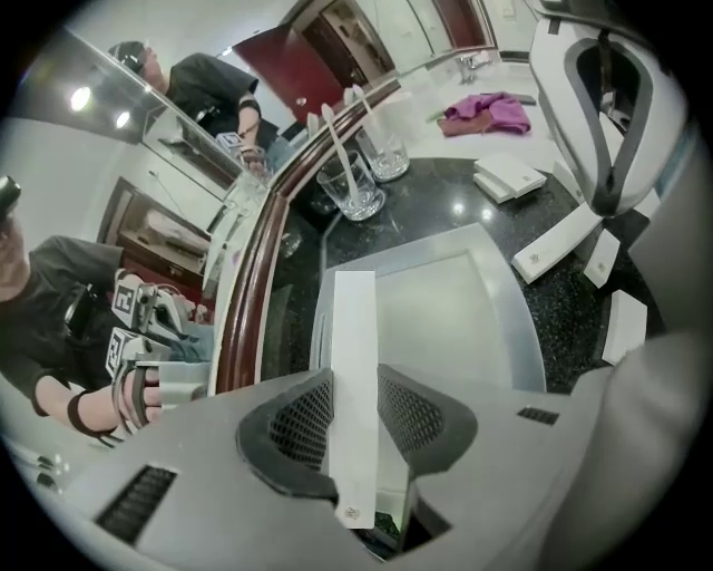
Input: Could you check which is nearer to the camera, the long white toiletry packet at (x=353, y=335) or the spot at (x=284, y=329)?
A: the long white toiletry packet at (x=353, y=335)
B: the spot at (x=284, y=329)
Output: A
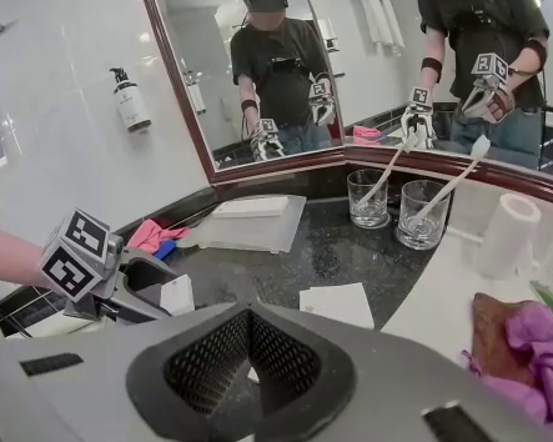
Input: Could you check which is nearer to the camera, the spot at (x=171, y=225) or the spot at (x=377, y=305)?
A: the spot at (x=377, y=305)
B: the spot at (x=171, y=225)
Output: A
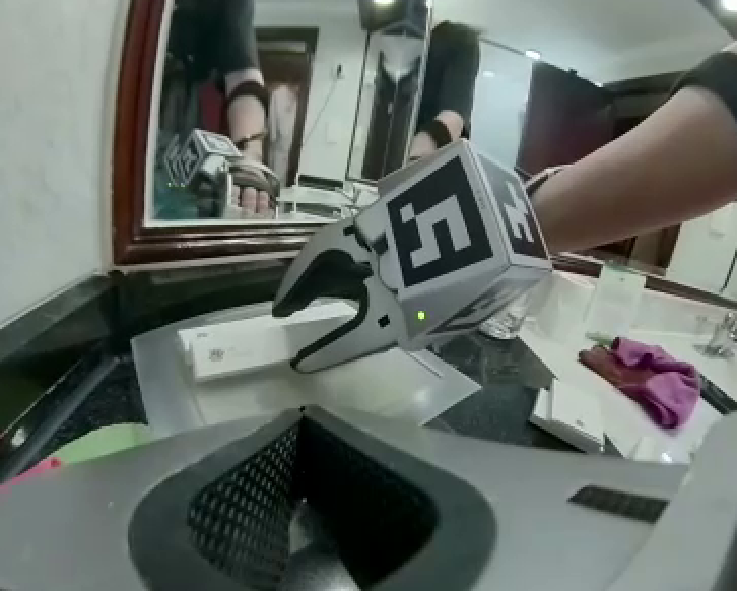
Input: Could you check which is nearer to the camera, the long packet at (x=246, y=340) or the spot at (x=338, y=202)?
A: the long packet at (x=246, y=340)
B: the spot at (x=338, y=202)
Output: A
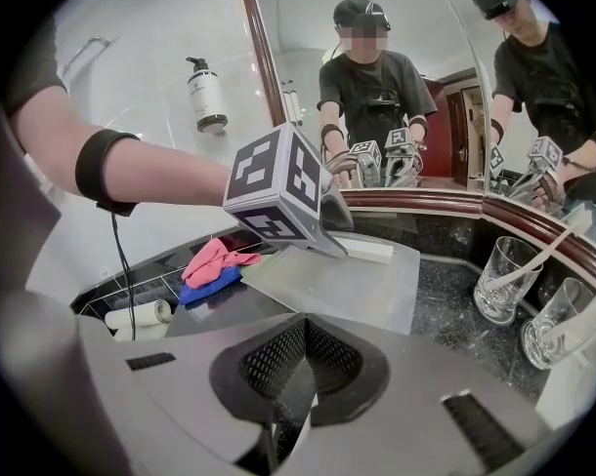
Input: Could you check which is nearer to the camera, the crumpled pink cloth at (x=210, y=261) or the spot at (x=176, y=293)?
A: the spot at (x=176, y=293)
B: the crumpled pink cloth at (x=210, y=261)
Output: B
